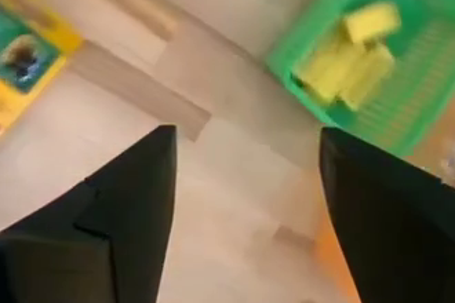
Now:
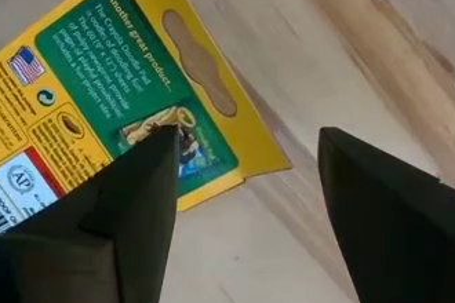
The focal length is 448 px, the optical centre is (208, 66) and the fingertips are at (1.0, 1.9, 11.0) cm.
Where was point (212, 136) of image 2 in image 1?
[44, 43]
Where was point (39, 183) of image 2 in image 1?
out of view
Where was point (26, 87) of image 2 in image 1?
out of view
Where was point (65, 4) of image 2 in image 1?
out of view
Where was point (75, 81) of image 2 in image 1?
out of view
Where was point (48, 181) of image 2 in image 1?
out of view
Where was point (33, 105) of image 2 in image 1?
out of view
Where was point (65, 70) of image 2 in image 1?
out of view
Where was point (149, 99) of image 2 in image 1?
[6, 35]
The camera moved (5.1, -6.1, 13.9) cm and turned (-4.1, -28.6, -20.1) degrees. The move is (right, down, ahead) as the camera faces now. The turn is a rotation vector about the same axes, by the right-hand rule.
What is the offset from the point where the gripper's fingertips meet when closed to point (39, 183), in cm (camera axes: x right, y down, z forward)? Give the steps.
Match in image 1: out of view, so can't triangulate
Depth ≈ 14.8 cm
Right of the camera = (x - centre x) · depth / focal length = (39 - 208) · 14.8 / 448 = -5.6 cm
Down from the camera = (y - centre y) · depth / focal length = (183 - 66) · 14.8 / 448 = 3.9 cm
Offset = (right, down, depth) - fingertips = (-5.6, 3.9, 14.8) - (1.0, 1.9, 11.0) = (-6.6, 2.0, 3.8) cm
Between the fingers? no
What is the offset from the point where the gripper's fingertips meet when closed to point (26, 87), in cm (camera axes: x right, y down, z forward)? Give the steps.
Match in image 1: out of view, so can't triangulate
Depth ≈ 14.0 cm
Right of the camera = (x - centre x) · depth / focal length = (26 - 208) · 14.0 / 448 = -5.7 cm
Down from the camera = (y - centre y) · depth / focal length = (87 - 66) · 14.0 / 448 = 0.7 cm
Offset = (right, down, depth) - fingertips = (-5.7, 0.7, 14.0) - (1.0, 1.9, 11.0) = (-6.7, -1.2, 3.0) cm
Between the fingers? no
